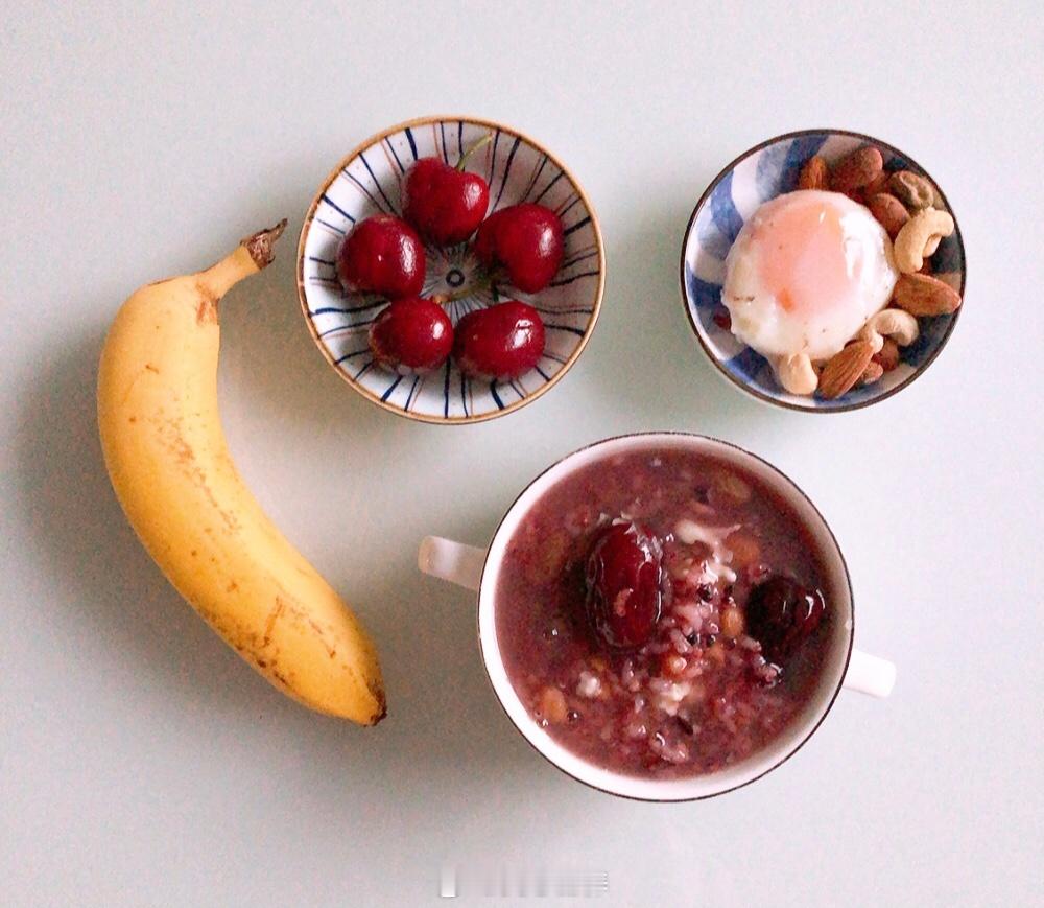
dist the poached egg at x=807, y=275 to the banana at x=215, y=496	21.0 cm
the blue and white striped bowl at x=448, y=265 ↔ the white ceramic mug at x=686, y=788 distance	19.8 cm
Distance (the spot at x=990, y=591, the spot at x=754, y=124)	18.5 cm
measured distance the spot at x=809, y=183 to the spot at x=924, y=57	7.2 cm
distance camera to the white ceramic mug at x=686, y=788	49.7 cm
